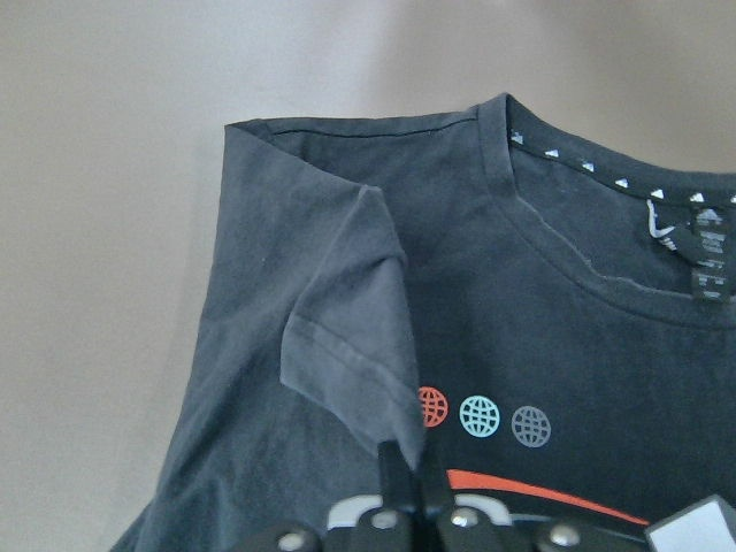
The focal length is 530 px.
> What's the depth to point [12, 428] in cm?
approximately 22.4 cm
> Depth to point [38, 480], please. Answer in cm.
approximately 21.5 cm
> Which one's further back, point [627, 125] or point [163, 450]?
point [627, 125]
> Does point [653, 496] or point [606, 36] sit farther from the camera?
point [606, 36]
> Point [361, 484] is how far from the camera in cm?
approximately 20.9 cm
